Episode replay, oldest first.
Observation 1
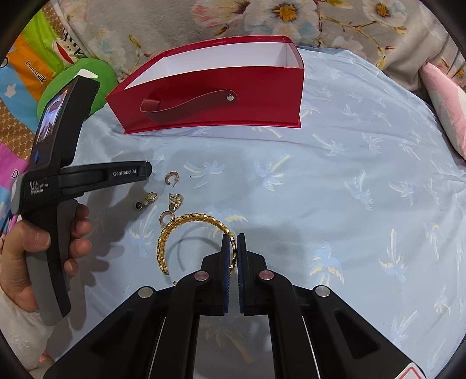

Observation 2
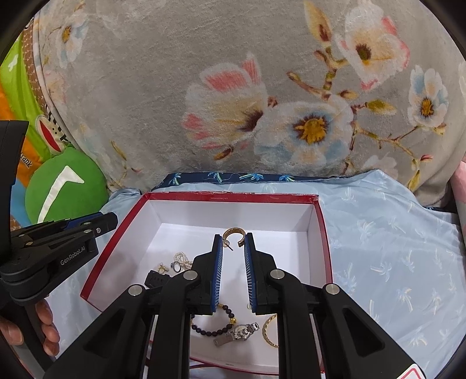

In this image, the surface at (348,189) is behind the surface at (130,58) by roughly 118 millimetres.
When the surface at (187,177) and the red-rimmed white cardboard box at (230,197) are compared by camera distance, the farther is the surface at (187,177).
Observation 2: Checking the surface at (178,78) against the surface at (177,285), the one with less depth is the surface at (177,285).
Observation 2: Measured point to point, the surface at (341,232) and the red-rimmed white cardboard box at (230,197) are 223 millimetres apart.
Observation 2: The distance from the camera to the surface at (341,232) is 301 millimetres.
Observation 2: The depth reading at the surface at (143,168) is 452 millimetres.
